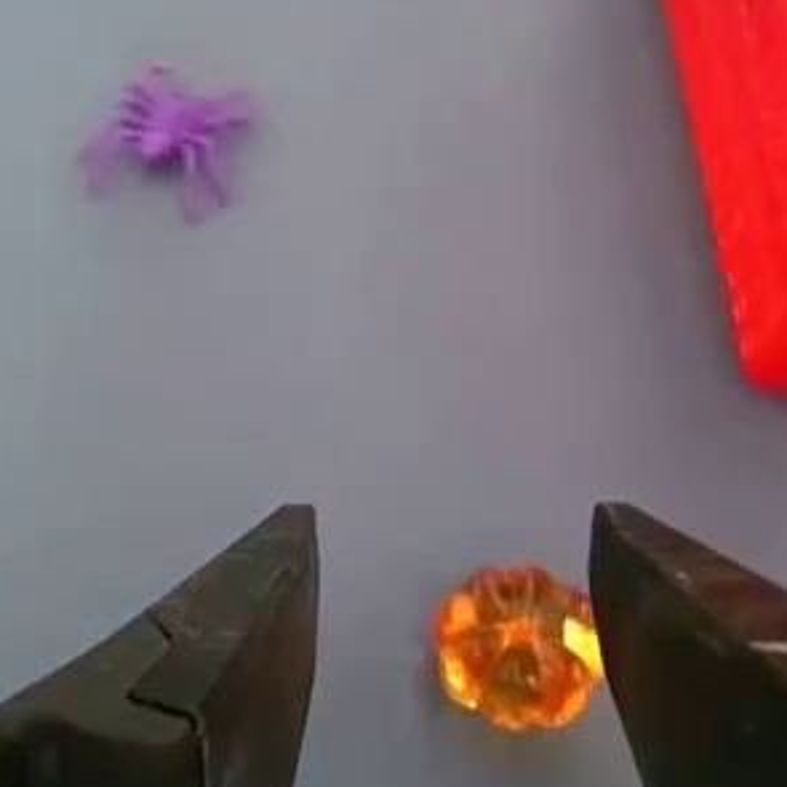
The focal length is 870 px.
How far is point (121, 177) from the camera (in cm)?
15.9
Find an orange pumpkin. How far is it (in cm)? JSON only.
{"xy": [516, 649], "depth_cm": 11.8}
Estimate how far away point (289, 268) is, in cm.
15.4
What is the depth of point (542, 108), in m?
0.175
